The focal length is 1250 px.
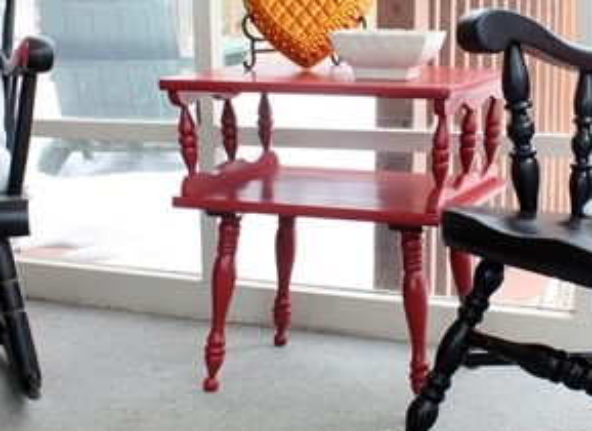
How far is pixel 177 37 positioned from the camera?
8.89 feet

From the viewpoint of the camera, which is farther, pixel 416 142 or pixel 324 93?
pixel 416 142

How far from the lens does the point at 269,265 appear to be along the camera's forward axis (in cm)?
275

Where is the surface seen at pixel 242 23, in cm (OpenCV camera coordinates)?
(-10, -36, 234)

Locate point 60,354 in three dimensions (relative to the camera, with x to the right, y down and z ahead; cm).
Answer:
(-46, 27, 248)

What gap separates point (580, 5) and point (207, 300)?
3.32 ft

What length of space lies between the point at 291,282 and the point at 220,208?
0.58 m

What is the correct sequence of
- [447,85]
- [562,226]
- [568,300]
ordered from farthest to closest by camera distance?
[568,300] → [447,85] → [562,226]

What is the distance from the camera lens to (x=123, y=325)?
2678 millimetres

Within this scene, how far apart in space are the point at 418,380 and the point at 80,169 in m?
1.08

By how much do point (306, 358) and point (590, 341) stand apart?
0.55 m

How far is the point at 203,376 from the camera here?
92.1 inches

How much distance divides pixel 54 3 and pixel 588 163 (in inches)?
56.6

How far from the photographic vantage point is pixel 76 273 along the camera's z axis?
9.39ft

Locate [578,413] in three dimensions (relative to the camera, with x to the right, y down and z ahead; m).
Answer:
(0.48, 0.33, 2.11)

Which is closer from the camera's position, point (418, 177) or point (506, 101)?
point (506, 101)

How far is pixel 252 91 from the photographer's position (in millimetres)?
2112

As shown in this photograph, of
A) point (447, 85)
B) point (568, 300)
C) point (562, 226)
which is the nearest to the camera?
point (562, 226)

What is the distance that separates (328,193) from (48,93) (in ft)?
3.12

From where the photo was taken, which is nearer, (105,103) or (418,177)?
(418,177)

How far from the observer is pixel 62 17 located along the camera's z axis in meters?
2.82

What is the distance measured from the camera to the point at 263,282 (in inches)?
107

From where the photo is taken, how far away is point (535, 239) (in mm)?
1592
